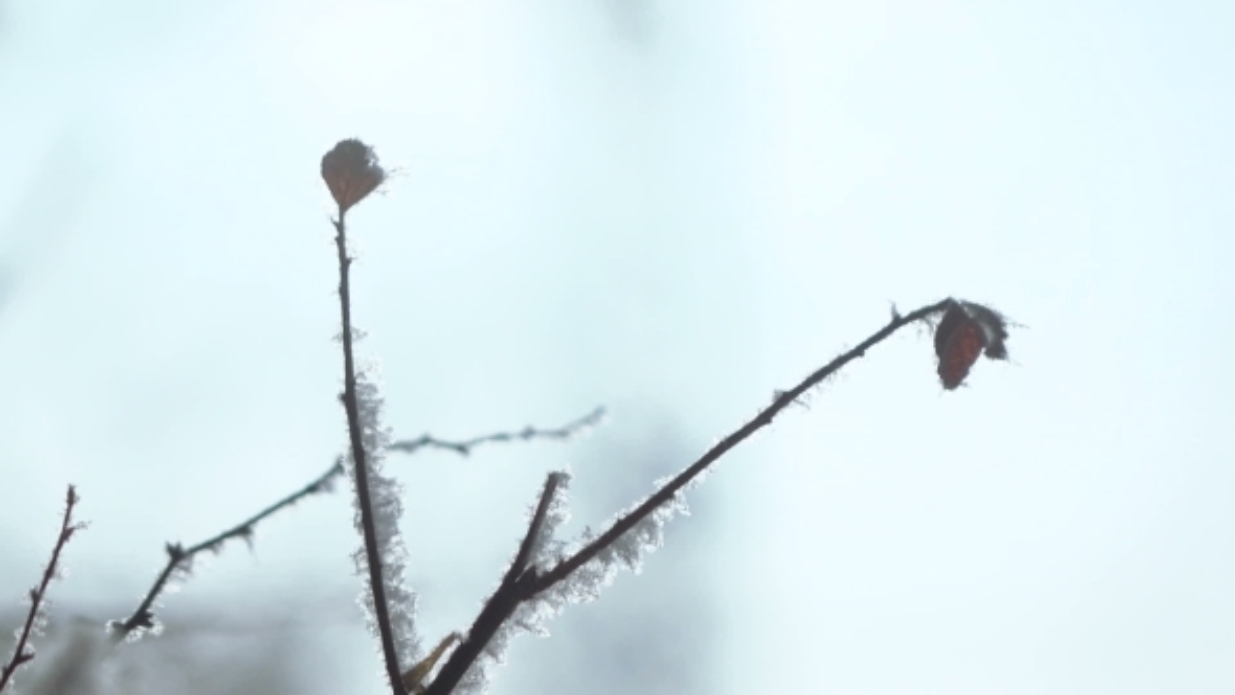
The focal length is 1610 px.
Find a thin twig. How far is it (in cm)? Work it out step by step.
Location: (319, 488)
Opposite edges: (109, 626), (603, 409)
Apparent span = sqrt((603 - 109)^2 + (626 - 409)^2) = 540 px
True span: about 10.0 cm
Distance = focal length * true span / apparent span = 1610 * 10.0 / 540 = 29.8 cm
